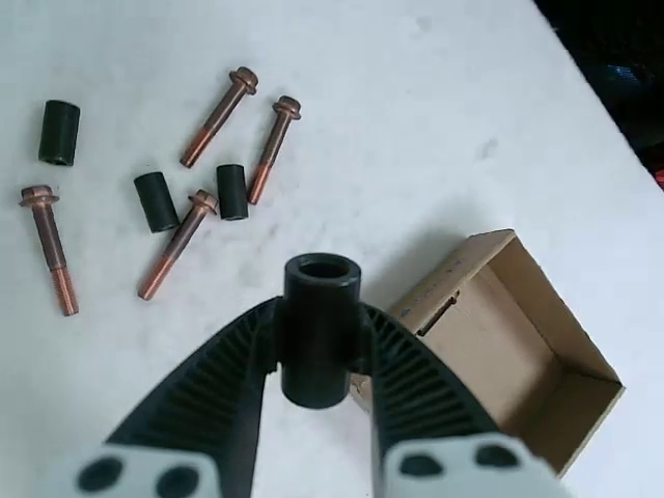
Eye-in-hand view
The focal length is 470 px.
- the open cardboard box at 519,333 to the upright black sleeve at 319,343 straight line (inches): 11.5
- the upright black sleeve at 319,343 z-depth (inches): 4.8
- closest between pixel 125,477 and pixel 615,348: pixel 125,477
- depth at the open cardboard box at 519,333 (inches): 14.6
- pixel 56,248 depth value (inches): 10.6
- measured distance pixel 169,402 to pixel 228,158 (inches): 9.4
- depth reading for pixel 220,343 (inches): 4.4
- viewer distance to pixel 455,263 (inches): 13.2
